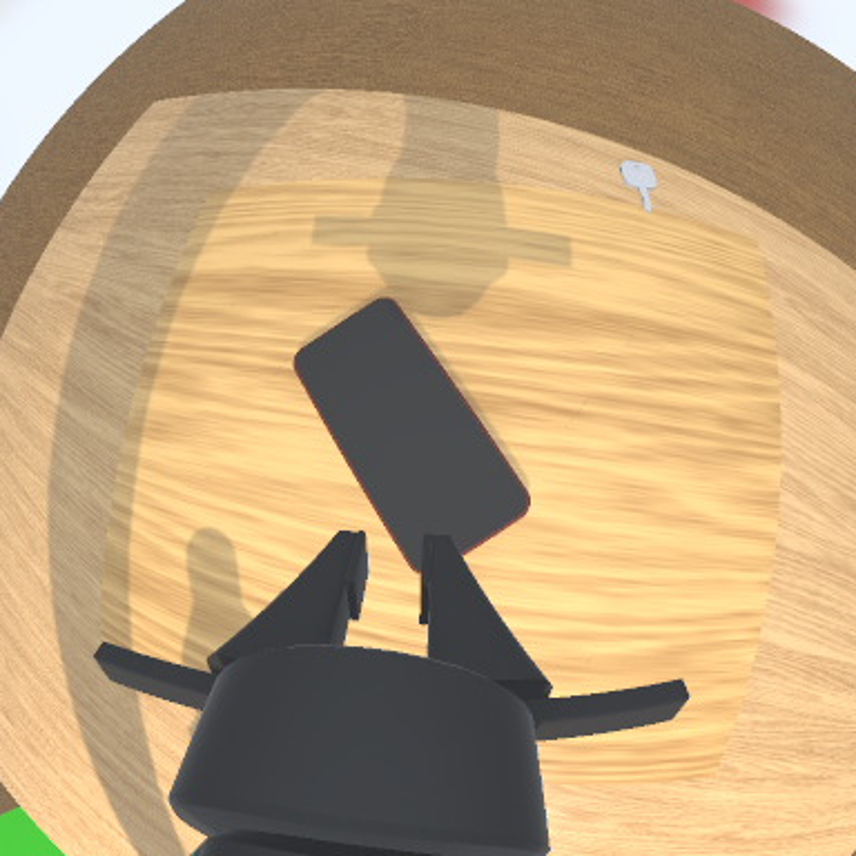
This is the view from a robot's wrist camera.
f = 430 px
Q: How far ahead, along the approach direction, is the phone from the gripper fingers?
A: Depth-wise, along the approach, the phone lies in front of the fingers by 0.105 metres.
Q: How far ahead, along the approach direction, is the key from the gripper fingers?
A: Depth-wise, along the approach, the key lies in front of the fingers by 0.201 metres.
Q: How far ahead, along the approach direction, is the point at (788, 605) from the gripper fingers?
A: Depth-wise, along the approach, the point at (788, 605) lies in front of the fingers by 0.032 metres.
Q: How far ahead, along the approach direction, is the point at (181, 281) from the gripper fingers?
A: Depth-wise, along the approach, the point at (181, 281) lies in front of the fingers by 0.194 metres.
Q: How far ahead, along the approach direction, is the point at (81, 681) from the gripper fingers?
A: Depth-wise, along the approach, the point at (81, 681) lies in front of the fingers by 0.018 metres.
